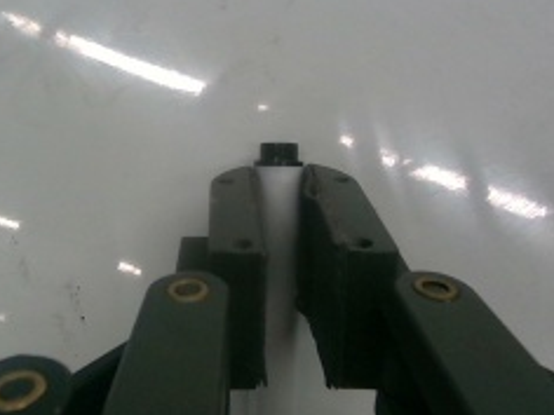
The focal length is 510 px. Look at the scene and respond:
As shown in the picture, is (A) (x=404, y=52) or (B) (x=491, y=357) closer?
(B) (x=491, y=357)

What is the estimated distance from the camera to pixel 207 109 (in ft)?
0.362

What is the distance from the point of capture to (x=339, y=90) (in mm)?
111

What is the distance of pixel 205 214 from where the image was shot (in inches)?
4.39

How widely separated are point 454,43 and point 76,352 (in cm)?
10.7

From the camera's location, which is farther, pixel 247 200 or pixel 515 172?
pixel 515 172

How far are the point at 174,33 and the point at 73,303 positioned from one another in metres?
0.064

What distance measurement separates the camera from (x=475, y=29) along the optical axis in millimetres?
111

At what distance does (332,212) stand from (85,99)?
6.3cm

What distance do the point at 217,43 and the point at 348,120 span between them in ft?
0.109

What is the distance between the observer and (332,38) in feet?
0.362

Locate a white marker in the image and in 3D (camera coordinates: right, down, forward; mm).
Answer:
(278, 240), at (0, 6, 94)

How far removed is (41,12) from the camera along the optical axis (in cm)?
10.8

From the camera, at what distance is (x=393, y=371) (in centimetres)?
7.5

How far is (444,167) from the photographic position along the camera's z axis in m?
0.113

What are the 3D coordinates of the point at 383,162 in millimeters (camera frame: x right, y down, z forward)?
(23, -10, 112)

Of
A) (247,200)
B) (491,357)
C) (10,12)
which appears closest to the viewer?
(491,357)

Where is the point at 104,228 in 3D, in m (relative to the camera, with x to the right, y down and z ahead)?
(-0.038, 0.005, 0.111)
